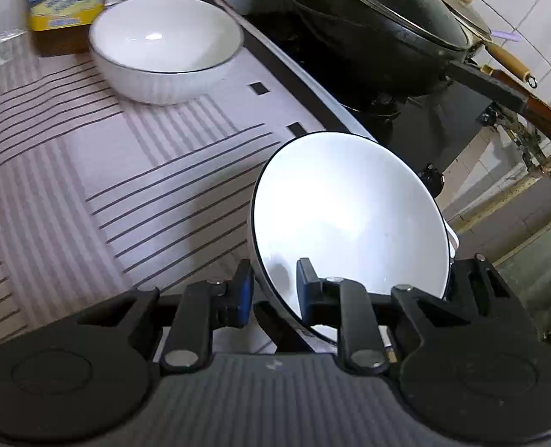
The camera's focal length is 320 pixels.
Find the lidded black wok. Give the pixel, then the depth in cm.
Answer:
(371, 19), 25.7 centimeters
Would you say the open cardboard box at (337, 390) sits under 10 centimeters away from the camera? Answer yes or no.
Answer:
The camera can't see the open cardboard box from here.
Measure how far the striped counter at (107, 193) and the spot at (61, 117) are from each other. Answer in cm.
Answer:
8.0 centimeters
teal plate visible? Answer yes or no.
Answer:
no
